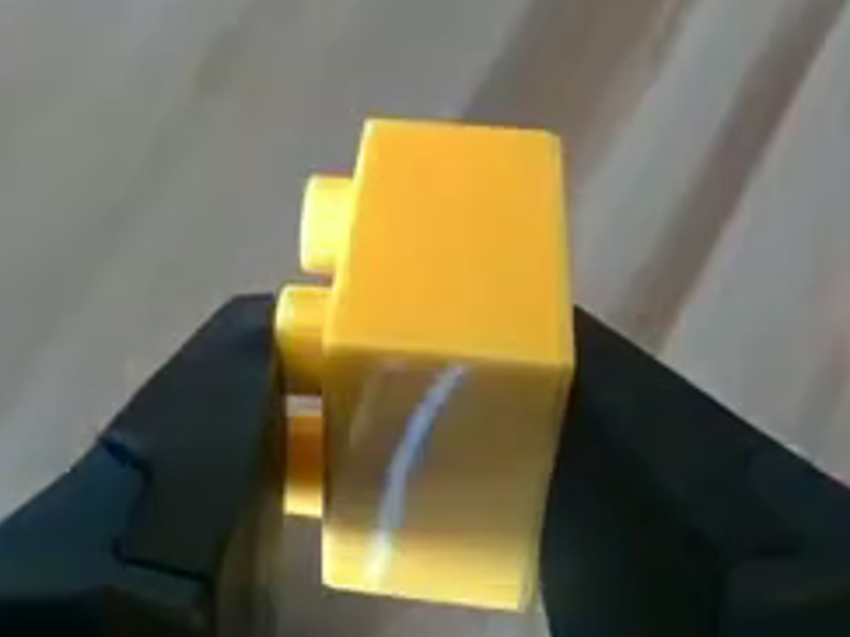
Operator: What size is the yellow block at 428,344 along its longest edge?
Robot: Approximately 4.2 cm.
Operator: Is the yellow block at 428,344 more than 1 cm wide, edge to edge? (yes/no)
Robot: Yes.
